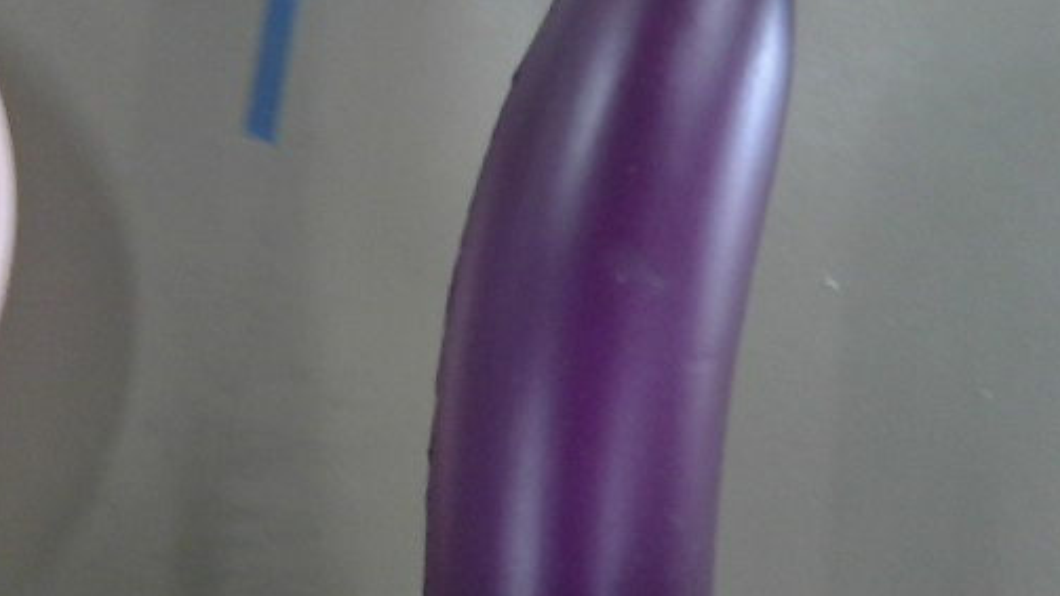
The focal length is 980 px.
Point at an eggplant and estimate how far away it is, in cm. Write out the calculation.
Pixel: (618, 203)
Edges: (447, 324), (733, 363)
Size in the image = √((733 − 447)² + (363 − 324)²) = 289 px
Physical size ≈ 3.1 cm
Distance from the camera = focal length × physical size ÷ size in the image = 980 × 3.1 ÷ 289 = 10.5 cm
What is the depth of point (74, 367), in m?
0.280
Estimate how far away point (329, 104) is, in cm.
30.8
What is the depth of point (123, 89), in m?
0.300
